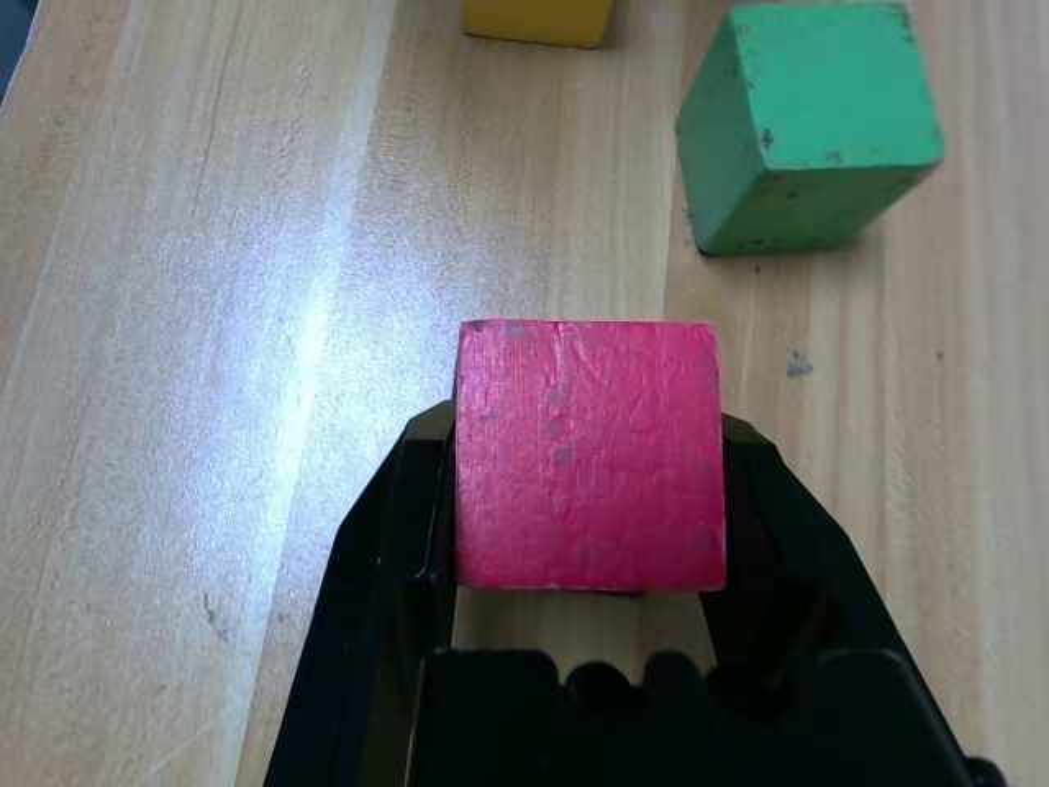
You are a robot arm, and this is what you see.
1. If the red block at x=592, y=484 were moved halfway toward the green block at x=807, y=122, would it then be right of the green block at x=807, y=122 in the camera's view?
No.
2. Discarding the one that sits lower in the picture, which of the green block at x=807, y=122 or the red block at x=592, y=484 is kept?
The green block.
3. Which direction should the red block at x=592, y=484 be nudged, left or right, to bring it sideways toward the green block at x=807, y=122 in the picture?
Right.
